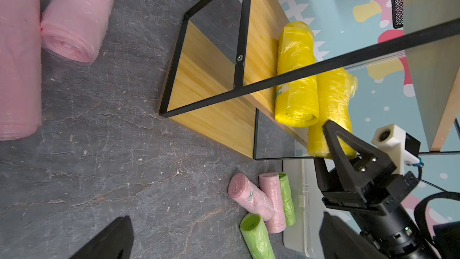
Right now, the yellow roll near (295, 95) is 0.182 meters from the gripper tips.
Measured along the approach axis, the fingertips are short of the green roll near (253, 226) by 0.221 meters.
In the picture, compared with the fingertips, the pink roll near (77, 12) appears higher.
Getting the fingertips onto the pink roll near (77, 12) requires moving 0.162 meters left, 0.089 meters up and 0.182 meters forward.
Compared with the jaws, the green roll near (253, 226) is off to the right.
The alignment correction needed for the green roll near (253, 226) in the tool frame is 0.065 meters right and 0.304 meters down.
